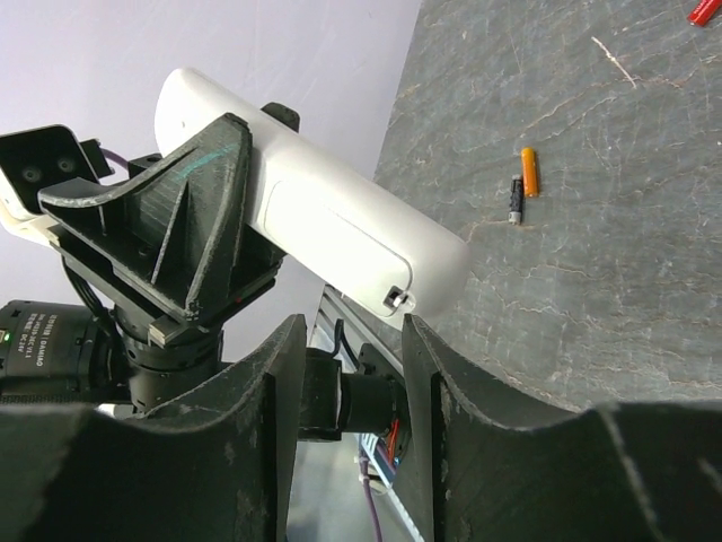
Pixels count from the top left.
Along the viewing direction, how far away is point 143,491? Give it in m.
Estimated at 0.045 meters.
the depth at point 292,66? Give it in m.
Depth: 0.647 meters.
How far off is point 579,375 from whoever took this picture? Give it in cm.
Roughly 29.6 centimeters.
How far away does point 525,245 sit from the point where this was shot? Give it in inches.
About 14.2 inches.
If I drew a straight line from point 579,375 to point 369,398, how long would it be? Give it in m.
Estimated: 0.225 meters.
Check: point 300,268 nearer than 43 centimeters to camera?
no
